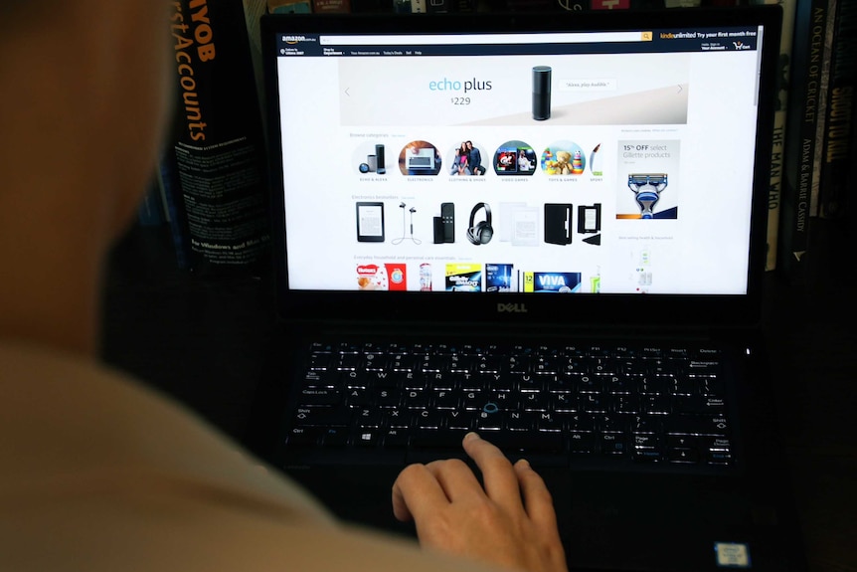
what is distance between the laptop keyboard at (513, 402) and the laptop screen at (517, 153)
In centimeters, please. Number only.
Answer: 17
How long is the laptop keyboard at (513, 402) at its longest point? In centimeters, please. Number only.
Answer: 27
